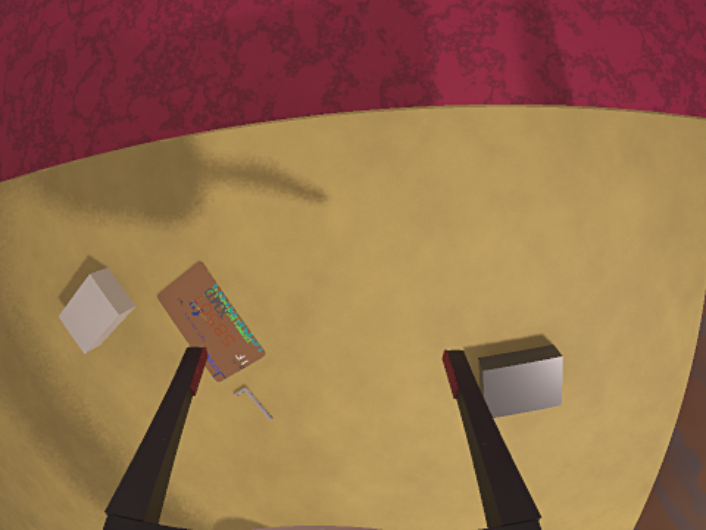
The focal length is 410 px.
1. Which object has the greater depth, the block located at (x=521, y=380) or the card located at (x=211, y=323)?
the card
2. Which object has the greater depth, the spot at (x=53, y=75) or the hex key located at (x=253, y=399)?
the spot at (x=53, y=75)
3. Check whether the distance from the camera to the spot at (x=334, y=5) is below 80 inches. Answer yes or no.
yes
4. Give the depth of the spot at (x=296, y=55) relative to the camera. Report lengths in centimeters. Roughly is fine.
roughly 83 centimeters
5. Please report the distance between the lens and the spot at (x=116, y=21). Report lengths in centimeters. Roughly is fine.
roughly 85 centimeters
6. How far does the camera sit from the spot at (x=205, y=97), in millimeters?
roughly 874 millimeters
